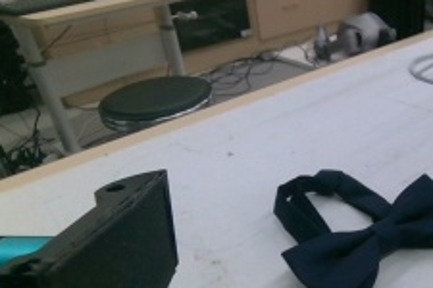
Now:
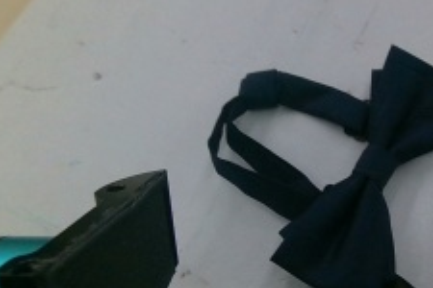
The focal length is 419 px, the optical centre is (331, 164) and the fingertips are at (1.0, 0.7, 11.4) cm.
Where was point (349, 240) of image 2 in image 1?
[341, 262]
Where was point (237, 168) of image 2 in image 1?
[289, 208]
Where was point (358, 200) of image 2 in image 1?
[359, 244]
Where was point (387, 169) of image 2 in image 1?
[390, 238]
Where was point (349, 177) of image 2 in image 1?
[359, 231]
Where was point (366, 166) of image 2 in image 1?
[376, 227]
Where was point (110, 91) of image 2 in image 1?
[232, 162]
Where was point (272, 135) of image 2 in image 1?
[322, 207]
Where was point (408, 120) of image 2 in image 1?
[419, 217]
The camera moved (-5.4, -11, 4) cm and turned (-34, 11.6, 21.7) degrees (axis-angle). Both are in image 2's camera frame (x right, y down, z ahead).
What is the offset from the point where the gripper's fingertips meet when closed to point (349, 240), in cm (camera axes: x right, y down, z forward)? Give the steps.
Match in image 1: (341, 262)
Lens distortion: small
Without the rotation = (341, 262) rotated by (34, -11.6, -21.7) degrees = (241, 16)
Parallax in y = 16 − 240 = -224 px
Pixels from centre = 16 − 164 = -148 px
Depth = (focal length × move down − pixels from centre × move ahead) / parallax = (419 × (-11) − (-148) × 4) / (-224) = (-4609 − (-592)) / (-224) = -4017 / (-224) = 17.9 cm
Right of the camera = (x − centre x) × depth / focal length = (349 − 331) × 17.9 / 419 = 0.8 cm
Down from the camera = (y − centre y) × depth / focal length = (240 − 164) × 17.9 / 419 = 3.2 cm
Offset = (right, down, depth) − fingertips = (0.8, 3.2, 17.9) − (1.0, 0.7, 11.4) = (-0.2, 2.5, 6.5) cm
Between the fingers? no
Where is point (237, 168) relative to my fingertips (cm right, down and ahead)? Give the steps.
Match in image 1: (289, 208)
Lens distortion: small
Without the rotation = (289, 208) rotated by (34, -11.6, -21.7) degrees = (160, -22)
Parallax in y = -22 − 168 = -190 px
Pixels from centre = -22 − 164 = -186 px
Depth = (focal length × move down − pixels from centre × move ahead) / parallax = (419 × (-11) − (-186) × 4) / (-190) = (-4609 − (-744)) / (-190) = -3865 / (-190) = 20.3 cm
Right of the camera = (x − centre x) × depth / focal length = (237 − 331) × 20.3 / 419 = -4.6 cm
Down from the camera = (y − centre y) × depth / focal length = (168 − 164) × 20.3 / 419 = 0.2 cm
Offset = (right, down, depth) − fingertips = (-4.6, 0.2, 20.3) − (1.0, 0.7, 11.4) = (-5.6, -0.5, 8.9) cm
Between the fingers? no
